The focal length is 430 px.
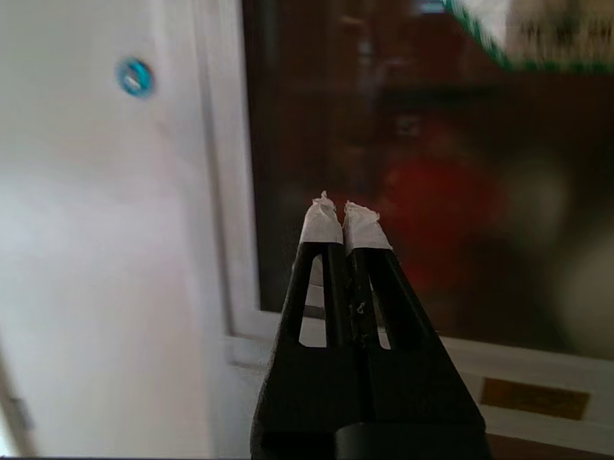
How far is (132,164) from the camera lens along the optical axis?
2.191 ft

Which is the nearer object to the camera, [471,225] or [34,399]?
[471,225]

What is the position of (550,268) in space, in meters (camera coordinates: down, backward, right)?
(0.034, -0.377, 0.215)

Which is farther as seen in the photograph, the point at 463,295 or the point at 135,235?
the point at 135,235

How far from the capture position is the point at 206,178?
393 mm

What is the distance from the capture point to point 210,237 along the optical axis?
420mm

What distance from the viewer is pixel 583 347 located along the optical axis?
0.387 m

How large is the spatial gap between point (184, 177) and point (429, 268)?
245mm

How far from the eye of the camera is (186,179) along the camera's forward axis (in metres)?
0.393

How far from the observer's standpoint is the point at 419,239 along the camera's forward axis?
15.99 inches

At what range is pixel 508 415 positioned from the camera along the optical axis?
16.58 inches

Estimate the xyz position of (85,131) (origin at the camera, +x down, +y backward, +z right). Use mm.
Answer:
(-154, -665, -348)

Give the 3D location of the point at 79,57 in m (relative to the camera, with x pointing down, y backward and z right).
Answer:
(-0.252, -0.619, -0.332)

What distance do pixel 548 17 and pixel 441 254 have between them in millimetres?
206

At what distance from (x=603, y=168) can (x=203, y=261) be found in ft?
1.190

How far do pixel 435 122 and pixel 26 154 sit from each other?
0.673 metres

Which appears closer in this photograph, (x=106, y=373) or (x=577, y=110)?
(x=577, y=110)

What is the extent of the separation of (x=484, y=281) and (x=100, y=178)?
59.6 cm

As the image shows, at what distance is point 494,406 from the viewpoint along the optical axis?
42.1 centimetres

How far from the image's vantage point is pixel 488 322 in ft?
1.327

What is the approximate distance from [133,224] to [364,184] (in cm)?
46.5
